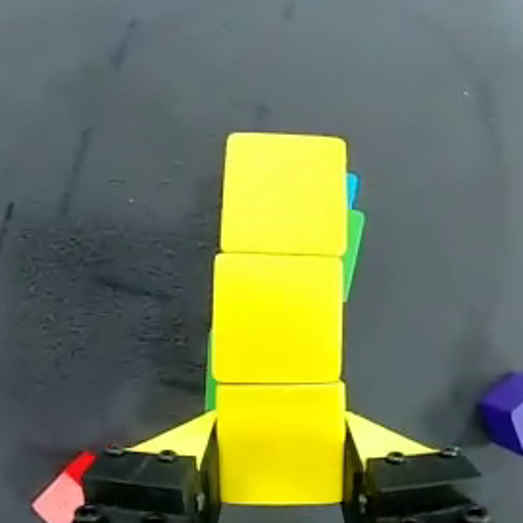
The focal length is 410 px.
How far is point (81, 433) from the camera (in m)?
0.167
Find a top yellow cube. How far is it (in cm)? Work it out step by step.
Location: (285, 179)
Edge pixels: (224, 192), (345, 196)
Size in pixels = √((345 - 224)² + (196 - 192)²) = 121 px
Real size ≈ 2.9 cm
Distance from the camera = focal length × real size / size in pixels = 410 × 2.9 / 121 = 9.8 cm
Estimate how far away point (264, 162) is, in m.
0.095
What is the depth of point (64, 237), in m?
0.177
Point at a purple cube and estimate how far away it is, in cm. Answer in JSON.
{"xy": [520, 408], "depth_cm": 16.1}
